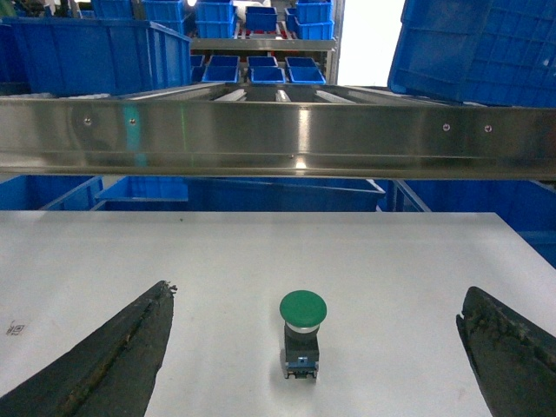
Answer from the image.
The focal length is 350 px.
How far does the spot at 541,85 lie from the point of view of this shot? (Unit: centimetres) approx. 53.6 centimetres
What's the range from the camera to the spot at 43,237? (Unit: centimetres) approx. 48.2 centimetres
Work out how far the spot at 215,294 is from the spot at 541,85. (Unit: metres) approx. 0.571 metres
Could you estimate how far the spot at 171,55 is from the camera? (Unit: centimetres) approx. 102.4 centimetres
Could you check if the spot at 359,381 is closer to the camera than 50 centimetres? yes
